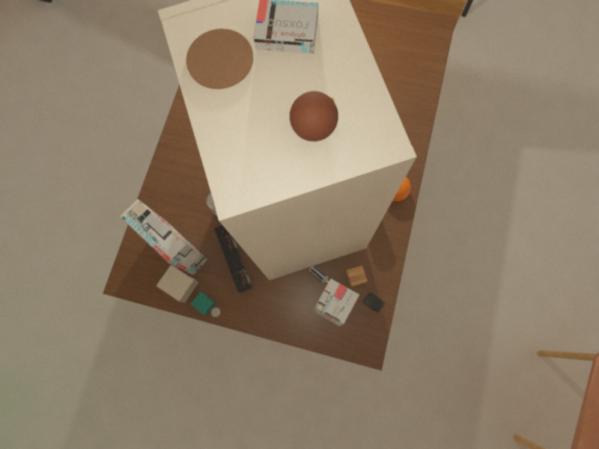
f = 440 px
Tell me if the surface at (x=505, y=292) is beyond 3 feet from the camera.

Yes.

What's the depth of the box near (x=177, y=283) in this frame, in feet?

Roughly 3.9 feet.

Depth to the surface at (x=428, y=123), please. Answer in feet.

The camera is 4.4 feet from the surface at (x=428, y=123).

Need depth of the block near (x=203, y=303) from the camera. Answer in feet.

3.9 feet.

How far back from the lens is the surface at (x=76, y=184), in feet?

Approximately 7.5 feet.

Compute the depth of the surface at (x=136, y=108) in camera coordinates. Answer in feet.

That's 7.8 feet.

